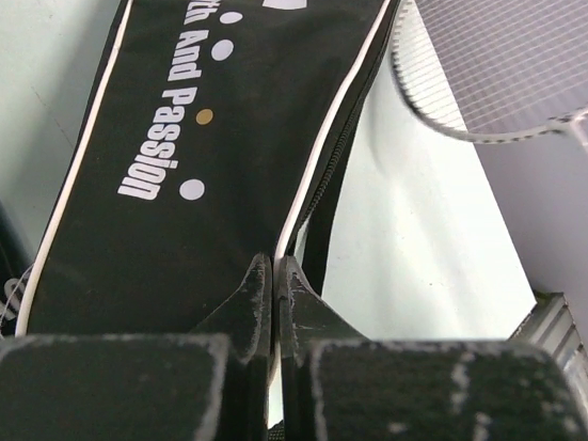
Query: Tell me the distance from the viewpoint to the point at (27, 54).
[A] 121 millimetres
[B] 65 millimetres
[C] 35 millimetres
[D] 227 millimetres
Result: [D] 227 millimetres
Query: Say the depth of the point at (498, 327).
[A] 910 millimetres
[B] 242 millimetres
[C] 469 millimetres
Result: [C] 469 millimetres
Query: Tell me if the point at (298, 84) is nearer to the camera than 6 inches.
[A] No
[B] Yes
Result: [A] No
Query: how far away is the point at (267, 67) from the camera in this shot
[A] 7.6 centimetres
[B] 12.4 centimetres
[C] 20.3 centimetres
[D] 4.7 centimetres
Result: [C] 20.3 centimetres
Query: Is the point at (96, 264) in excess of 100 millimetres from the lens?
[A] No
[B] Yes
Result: [B] Yes
